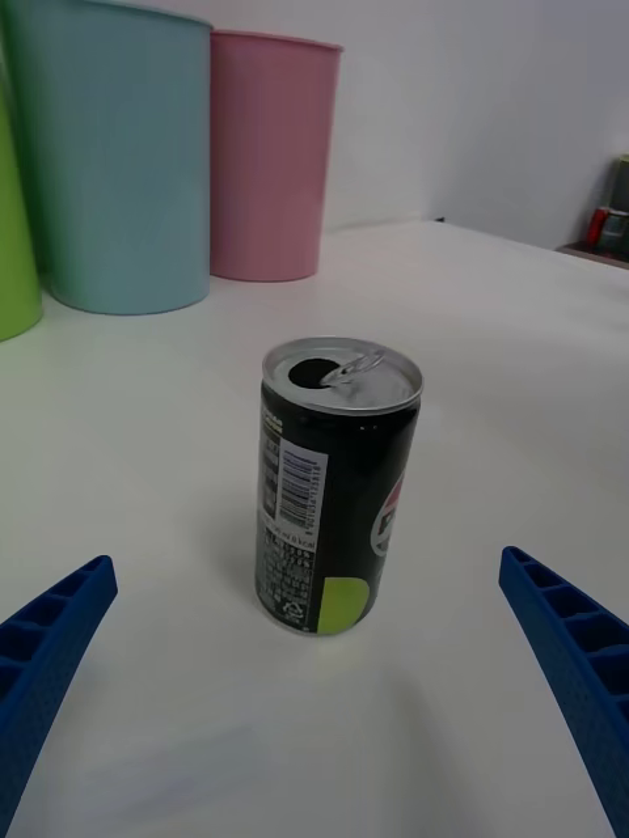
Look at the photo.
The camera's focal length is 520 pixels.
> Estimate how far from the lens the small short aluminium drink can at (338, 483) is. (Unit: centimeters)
about 16 centimeters
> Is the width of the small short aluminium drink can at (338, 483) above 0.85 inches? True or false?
true
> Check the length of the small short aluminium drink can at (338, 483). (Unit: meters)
about 0.11 meters
